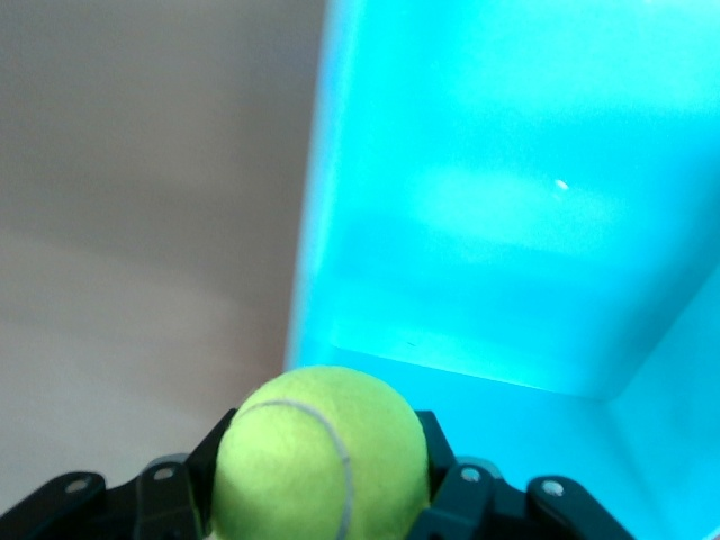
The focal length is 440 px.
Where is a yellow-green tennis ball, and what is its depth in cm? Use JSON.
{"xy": [323, 450], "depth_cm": 10.9}
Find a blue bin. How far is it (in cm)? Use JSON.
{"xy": [509, 259], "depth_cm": 27.3}
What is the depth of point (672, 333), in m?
0.293
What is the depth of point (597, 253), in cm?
26.8
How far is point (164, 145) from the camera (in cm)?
24.3
